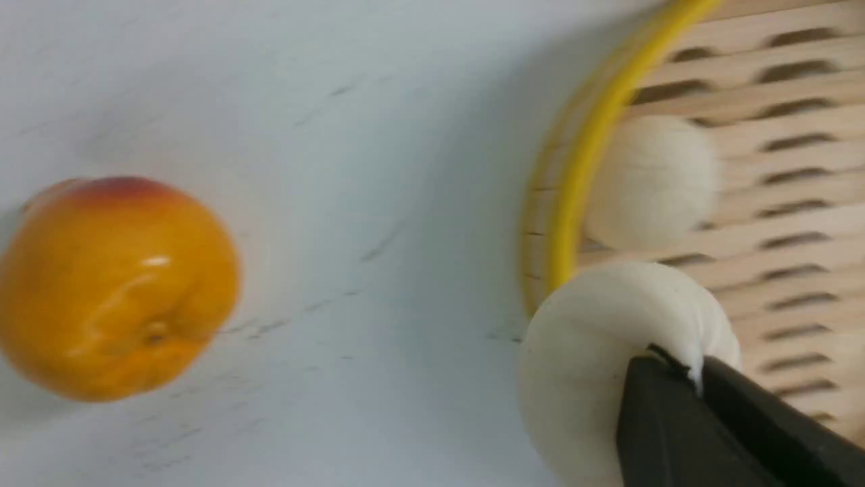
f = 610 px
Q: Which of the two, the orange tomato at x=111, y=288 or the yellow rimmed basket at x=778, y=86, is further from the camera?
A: The yellow rimmed basket.
